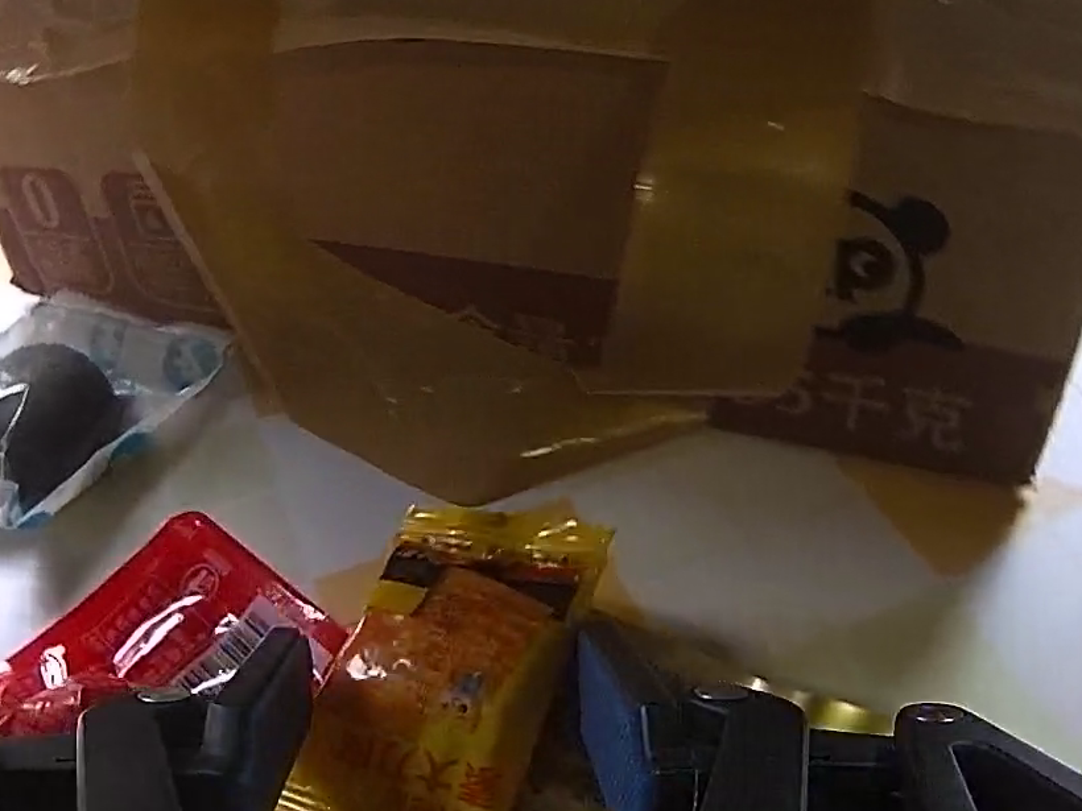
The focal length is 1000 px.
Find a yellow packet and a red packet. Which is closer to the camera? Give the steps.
Yellow packet: pixel (433, 704), depth ≈ 12.7 cm
Red packet: pixel (191, 603), depth ≈ 16.3 cm
Comparison: 12.7 < 16.3
Closer: yellow packet
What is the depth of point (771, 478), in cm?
19.9
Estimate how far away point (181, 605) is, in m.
0.162
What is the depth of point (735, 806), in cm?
7.4
